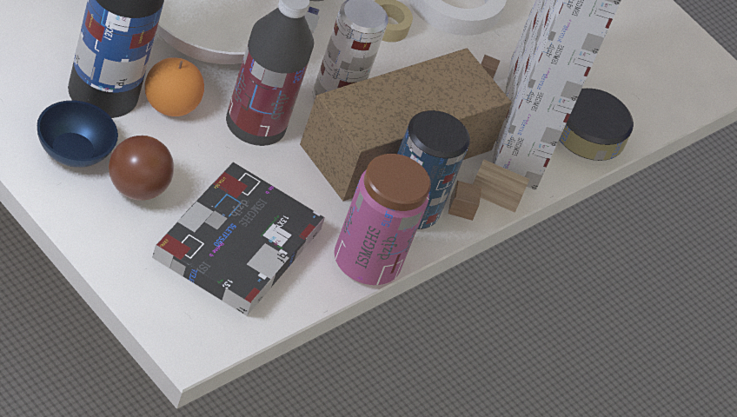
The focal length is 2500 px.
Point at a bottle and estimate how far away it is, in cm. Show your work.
Location: (271, 75)
Edge pixels: (243, 60), (302, 79)
Span in the image = sqrt((302 - 243)**2 + (79 - 60)**2) = 62 px
Real span ~ 6.5 cm
Distance from the camera = focal length * real span / span in the image = 2500 * 6.5 / 62 = 262.1 cm
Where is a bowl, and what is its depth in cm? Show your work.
Location: (76, 133)
Edge pixels: (40, 115), (110, 150)
Span in the image = sqrt((110 - 40)**2 + (150 - 115)**2) = 78 px
Real span ~ 8.0 cm
Distance from the camera = focal length * real span / span in the image = 2500 * 8.0 / 78 = 256.4 cm
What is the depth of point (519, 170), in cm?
270.7
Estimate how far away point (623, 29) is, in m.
2.94
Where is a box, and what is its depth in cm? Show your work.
Location: (238, 238)
Edge pixels: (196, 201), (282, 274)
Span in the image = sqrt((282 - 196)**2 + (274 - 201)**2) = 113 px
Real span ~ 12.0 cm
Distance from the camera = focal length * real span / span in the image = 2500 * 12.0 / 113 = 265.5 cm
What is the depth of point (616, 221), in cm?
378.8
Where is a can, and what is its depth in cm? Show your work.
Location: (597, 126)
Edge pixels: (570, 114), (628, 139)
Span in the image = sqrt((628 - 570)**2 + (139 - 114)**2) = 63 px
Real span ~ 7.0 cm
Distance from the camera = focal length * real span / span in the image = 2500 * 7.0 / 63 = 277.8 cm
